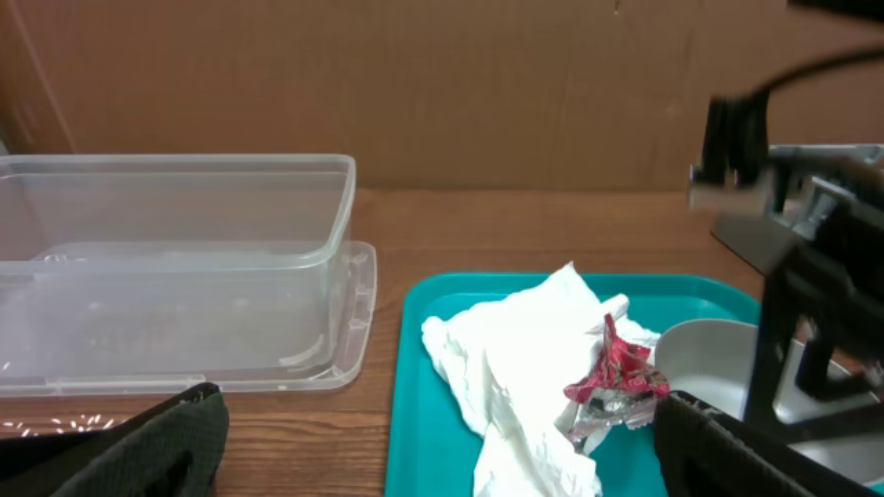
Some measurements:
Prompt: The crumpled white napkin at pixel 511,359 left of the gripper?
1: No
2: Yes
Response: 1

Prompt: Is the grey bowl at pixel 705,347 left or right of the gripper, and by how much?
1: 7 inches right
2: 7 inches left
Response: 1

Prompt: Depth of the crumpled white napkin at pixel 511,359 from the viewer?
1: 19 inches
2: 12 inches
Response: 2

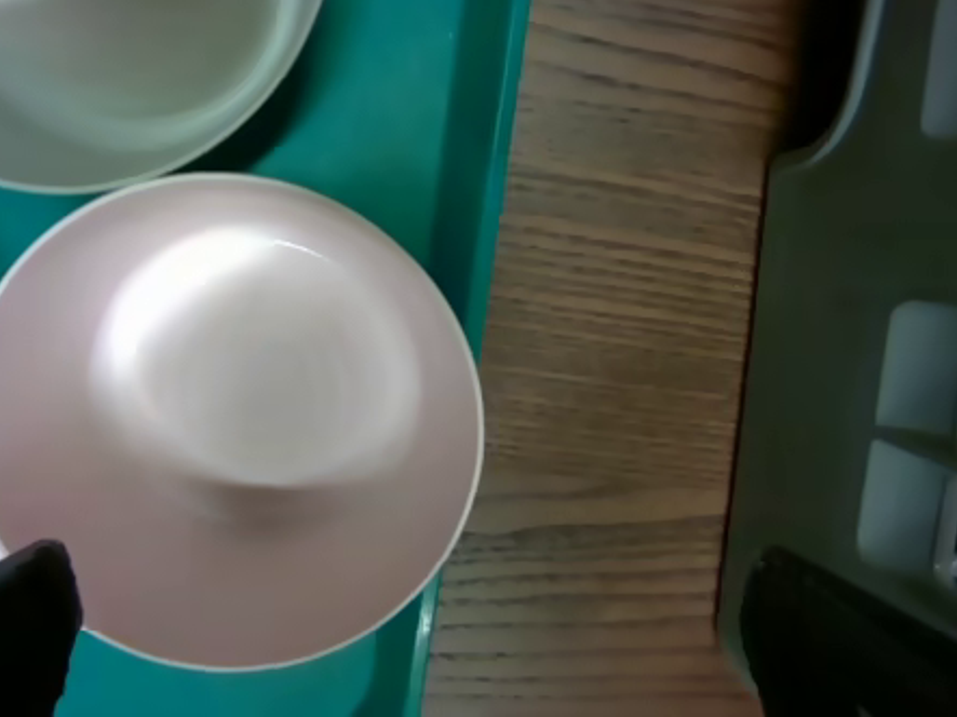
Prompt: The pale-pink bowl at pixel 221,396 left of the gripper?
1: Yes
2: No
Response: 1

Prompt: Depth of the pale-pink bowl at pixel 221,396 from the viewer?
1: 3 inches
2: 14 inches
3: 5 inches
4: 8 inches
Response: 4

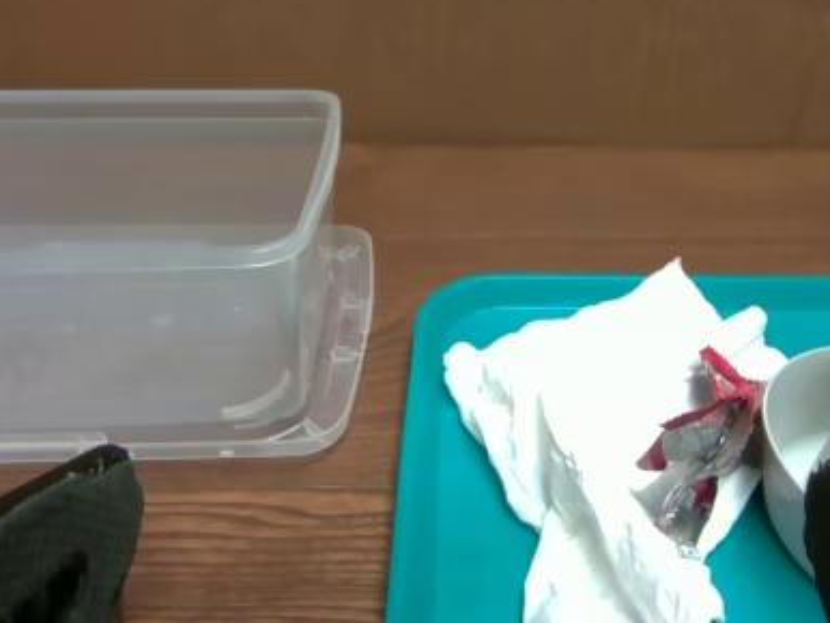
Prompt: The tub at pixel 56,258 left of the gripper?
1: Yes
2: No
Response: 1

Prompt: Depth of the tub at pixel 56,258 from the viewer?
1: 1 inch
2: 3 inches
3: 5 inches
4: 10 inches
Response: 4

